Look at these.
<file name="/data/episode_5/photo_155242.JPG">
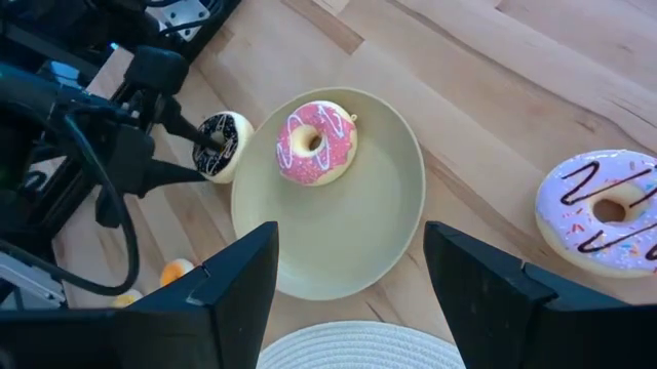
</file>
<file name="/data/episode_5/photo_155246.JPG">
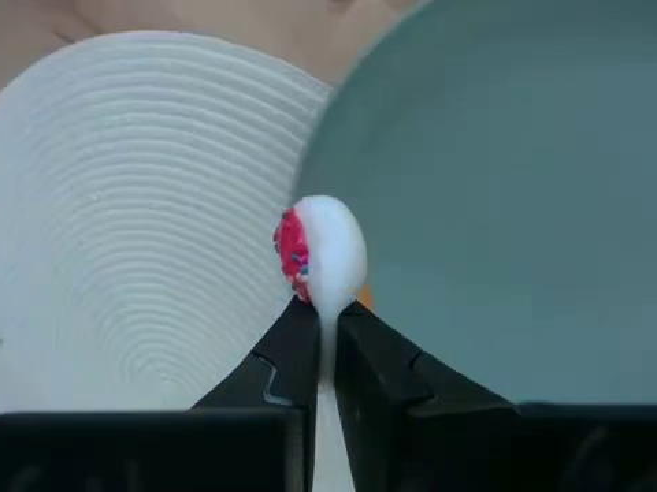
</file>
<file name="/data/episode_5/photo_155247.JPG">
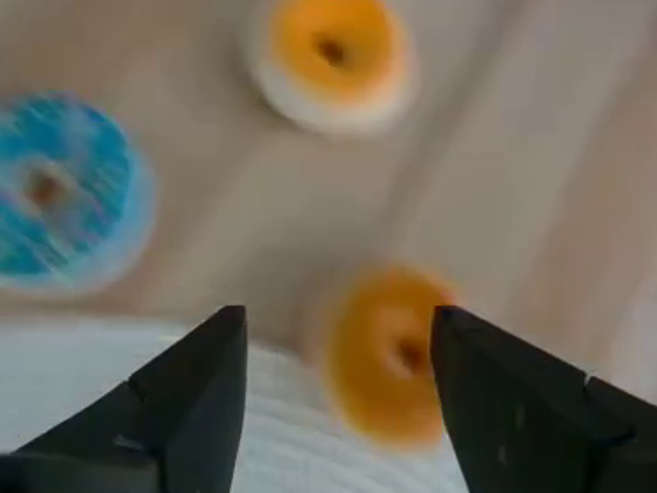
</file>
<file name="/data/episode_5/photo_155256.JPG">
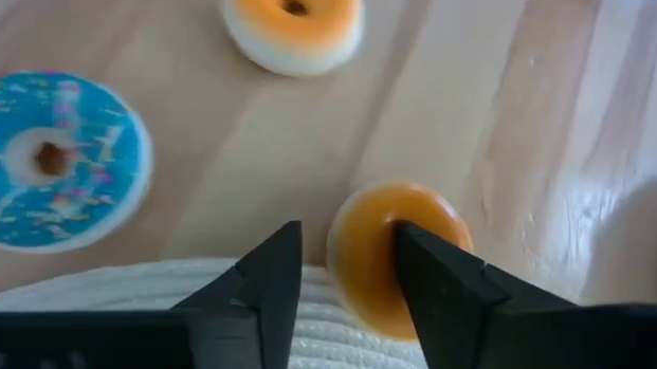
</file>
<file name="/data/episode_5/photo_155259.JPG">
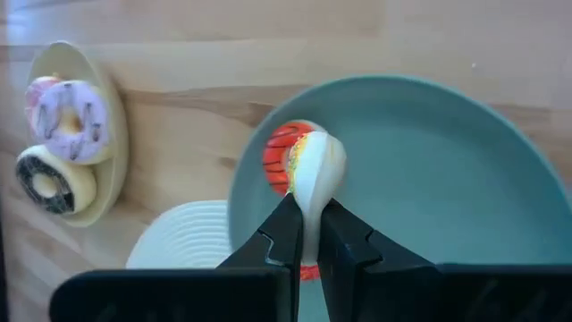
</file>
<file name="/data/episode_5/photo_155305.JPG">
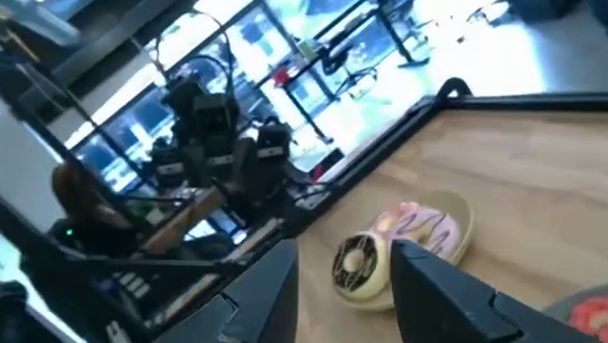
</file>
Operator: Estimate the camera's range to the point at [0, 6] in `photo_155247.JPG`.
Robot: ~15.0 centimeters
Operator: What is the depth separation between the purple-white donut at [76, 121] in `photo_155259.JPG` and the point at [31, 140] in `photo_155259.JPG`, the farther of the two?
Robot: ~13.8 centimeters
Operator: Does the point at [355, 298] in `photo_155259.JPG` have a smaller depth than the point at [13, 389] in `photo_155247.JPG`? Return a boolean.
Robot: true
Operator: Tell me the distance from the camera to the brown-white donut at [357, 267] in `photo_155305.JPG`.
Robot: ~50.3 centimeters
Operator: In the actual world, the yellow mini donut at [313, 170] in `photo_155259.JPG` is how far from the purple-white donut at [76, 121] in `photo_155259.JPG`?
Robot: ~28.0 centimeters
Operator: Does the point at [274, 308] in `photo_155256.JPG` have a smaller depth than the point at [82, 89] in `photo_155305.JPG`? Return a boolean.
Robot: true
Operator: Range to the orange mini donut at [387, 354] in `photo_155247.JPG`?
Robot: ~15.1 centimeters
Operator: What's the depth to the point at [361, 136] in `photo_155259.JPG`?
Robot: ~16.8 centimeters
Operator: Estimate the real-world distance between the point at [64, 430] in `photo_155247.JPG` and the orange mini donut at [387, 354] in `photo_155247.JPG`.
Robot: ~10.0 centimeters
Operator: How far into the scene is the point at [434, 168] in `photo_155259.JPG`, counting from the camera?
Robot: ~15.2 centimeters
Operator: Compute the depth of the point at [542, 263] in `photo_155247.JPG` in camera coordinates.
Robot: ~19.6 centimeters
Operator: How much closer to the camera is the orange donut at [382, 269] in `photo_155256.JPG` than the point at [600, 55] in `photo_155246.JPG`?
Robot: 2.9 centimeters
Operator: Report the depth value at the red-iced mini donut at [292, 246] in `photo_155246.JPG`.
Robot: ~10.0 centimeters
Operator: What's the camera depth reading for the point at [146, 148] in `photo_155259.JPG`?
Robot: ~28.0 centimeters
